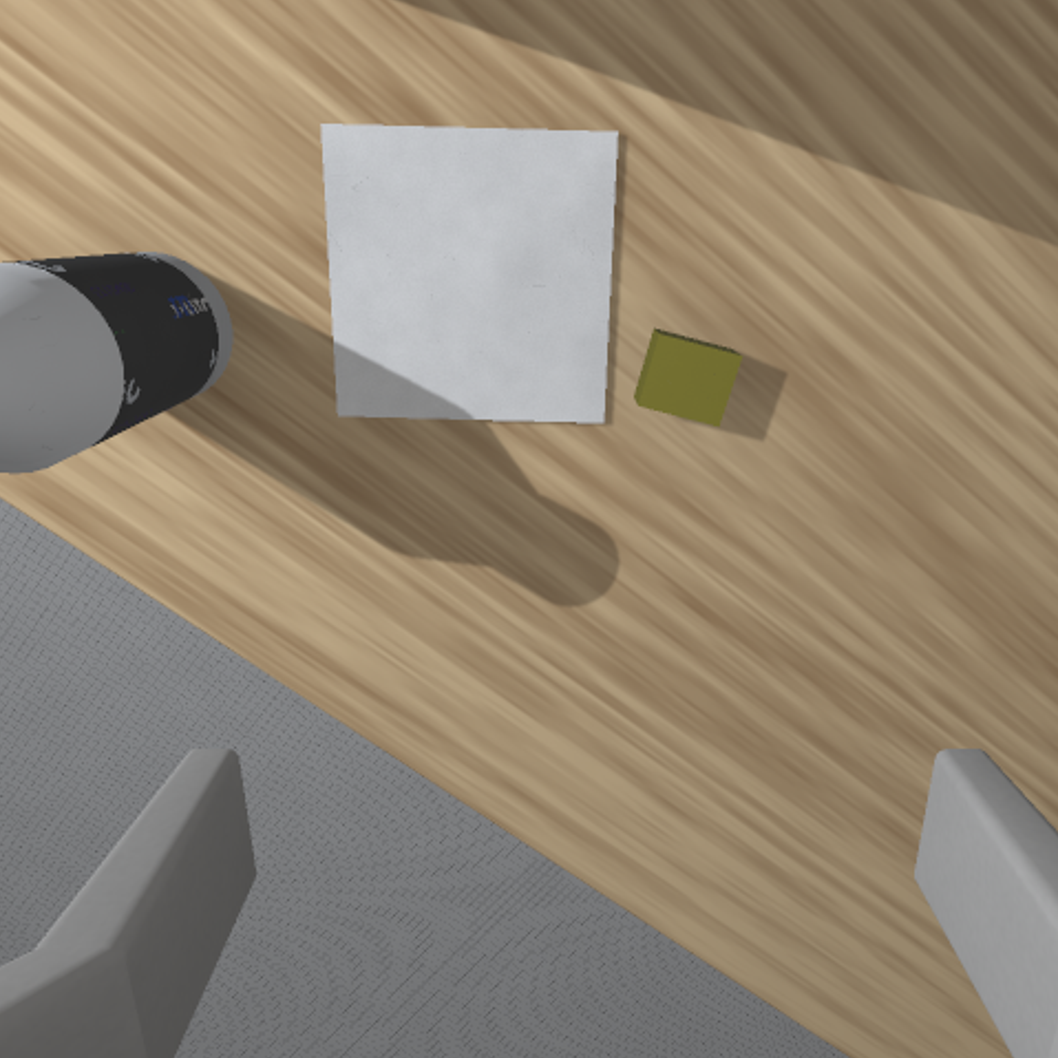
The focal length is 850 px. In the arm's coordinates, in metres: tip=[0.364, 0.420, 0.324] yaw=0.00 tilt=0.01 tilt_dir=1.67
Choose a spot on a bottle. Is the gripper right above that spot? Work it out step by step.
Bottle: pixel (65, 354)
Going straight down, the gripper lands at: (562, 388)
Offset right in the image ≈ -0.132 m
Offset up in the image ≈ 0.028 m
Image right, in the arm's axes = (cos(yaw), sin(yaw)) = (cos(0.00), sin(0.00)) = (1.000, 0.000)
Image up, in the arm's axes = (-sin(yaw), cos(yaw)) = (0.000, 1.000)
Move = offset right * image right + offset up * image up = -0.132 * (1.000, 0.000) + 0.028 * (0.000, 1.000) = (-0.132, 0.028) m
Target = tip + move = (0.364, 0.420) + (-0.132, 0.028) = (0.232, 0.448) m
Length of the move = sqrt((-0.132)^2 + 0.028^2) = 0.135 m
Lined up (within 0.02 m)? 0.135 >= 0.02, so no
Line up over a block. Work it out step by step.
Block: pixel (688, 376)
Going straight down, the gripper lands at: (562, 388)
Offset right in the image ≈ 0.046 m
Offset up in the image ≈ 0.007 m
Image right, in the arm's axes = (cos(yaw), sin(yaw)) = (cos(0.00), sin(0.00)) = (1.000, 0.000)
Image up, in the arm's axes = (-sin(yaw), cos(yaw)) = (0.000, 1.000)
Move = offset right * image right + offset up * image up = 0.046 * (1.000, 0.000) + 0.007 * (0.000, 1.000) = (0.046, 0.007) m
Target = tip + move = (0.364, 0.420) + (0.046, 0.007) = (0.410, 0.427) m
Length of the move = sqrt(0.046^2 + 0.007^2) = 0.047 m
Lined up to begin with (within 0.02 m)? 0.047 >= 0.02, so no
